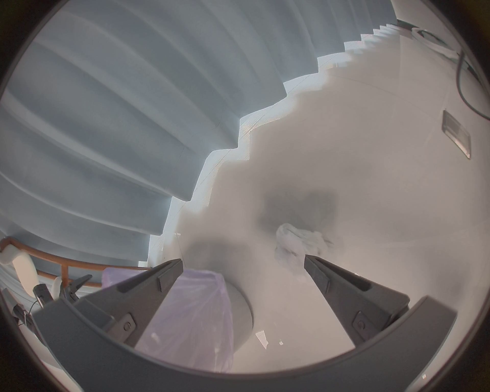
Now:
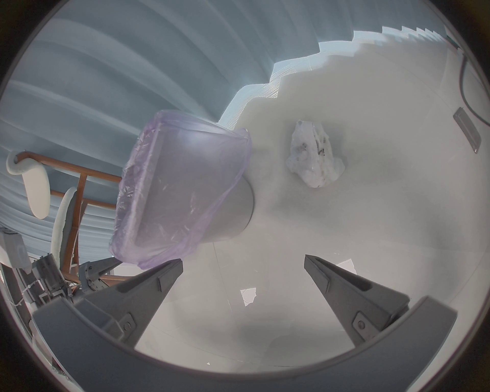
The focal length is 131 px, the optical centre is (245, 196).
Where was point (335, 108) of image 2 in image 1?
[319, 171]
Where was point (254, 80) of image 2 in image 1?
[221, 146]
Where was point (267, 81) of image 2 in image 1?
[235, 145]
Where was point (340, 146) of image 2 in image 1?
[334, 224]
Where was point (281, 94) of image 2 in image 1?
[253, 155]
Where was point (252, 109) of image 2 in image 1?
[225, 179]
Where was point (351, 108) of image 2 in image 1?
[338, 167]
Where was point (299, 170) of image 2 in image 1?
[292, 271]
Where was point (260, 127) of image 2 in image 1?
[237, 205]
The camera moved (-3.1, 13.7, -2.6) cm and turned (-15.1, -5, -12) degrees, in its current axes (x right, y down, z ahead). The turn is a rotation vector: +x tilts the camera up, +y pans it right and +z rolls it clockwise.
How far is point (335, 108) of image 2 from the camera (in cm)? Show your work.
Same point in image 1: (319, 171)
Lens distortion: too large to triangulate
Depth by eye ≈ 24.5 cm
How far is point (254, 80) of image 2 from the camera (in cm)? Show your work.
Same point in image 1: (221, 146)
Lens distortion: too large to triangulate
Depth by eye ≈ 36.0 cm
